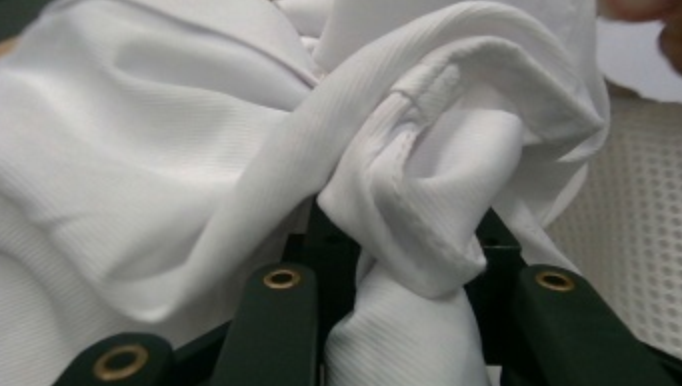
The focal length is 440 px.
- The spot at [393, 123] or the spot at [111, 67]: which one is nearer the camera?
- The spot at [393, 123]
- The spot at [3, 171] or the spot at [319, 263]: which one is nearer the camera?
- The spot at [319, 263]
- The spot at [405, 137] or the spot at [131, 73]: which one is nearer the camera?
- The spot at [405, 137]
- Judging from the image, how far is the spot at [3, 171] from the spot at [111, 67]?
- 3.5 cm
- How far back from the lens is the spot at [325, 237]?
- 7.9 cm
